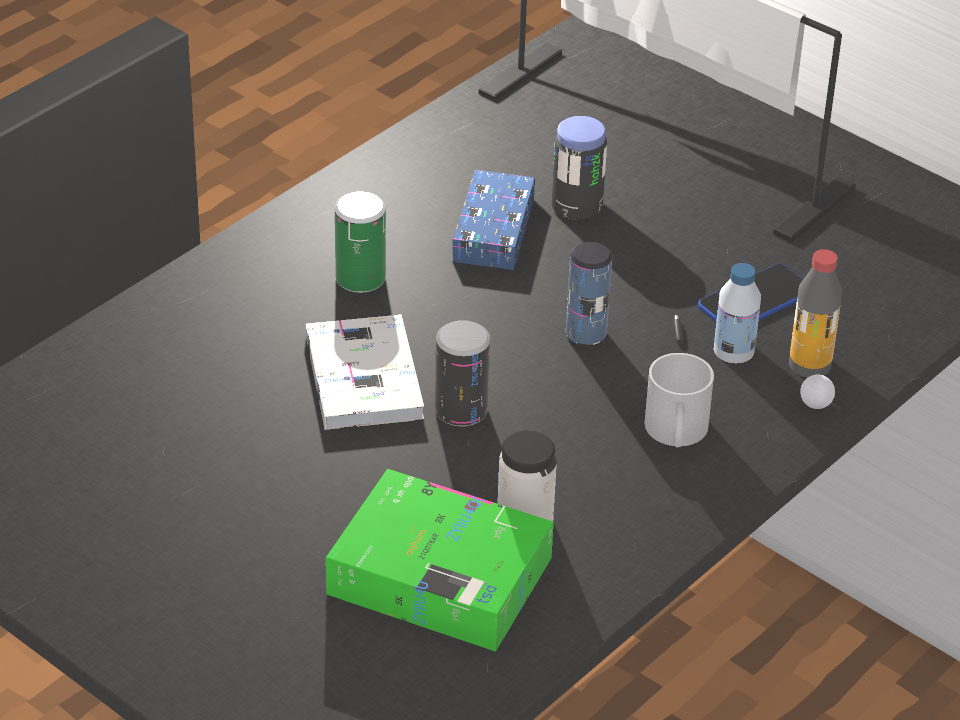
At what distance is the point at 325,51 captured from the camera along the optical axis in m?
5.334

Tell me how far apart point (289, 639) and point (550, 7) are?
283.2cm

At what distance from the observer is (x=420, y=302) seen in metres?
3.349

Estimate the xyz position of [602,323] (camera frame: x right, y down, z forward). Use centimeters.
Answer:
(15.6, -4.7, 327.0)

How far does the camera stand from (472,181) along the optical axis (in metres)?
3.490

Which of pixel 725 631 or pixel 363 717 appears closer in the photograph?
pixel 363 717

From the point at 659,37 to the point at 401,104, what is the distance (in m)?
1.696

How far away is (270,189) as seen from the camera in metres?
4.965

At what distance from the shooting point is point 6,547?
9.798 ft

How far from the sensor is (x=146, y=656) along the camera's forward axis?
2.861 meters

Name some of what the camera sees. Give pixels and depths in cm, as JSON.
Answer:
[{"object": "box", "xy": [440, 559], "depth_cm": 290.3}, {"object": "can", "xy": [588, 293], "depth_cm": 322.9}]

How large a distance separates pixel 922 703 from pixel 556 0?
6.788ft

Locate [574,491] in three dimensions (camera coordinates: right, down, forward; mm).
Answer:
(114, 158, 3082)

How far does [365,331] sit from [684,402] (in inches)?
17.15

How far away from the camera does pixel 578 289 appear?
10.597 ft

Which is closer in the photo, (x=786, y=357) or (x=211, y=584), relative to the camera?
(x=211, y=584)

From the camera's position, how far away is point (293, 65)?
529.2cm

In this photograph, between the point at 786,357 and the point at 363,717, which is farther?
the point at 786,357
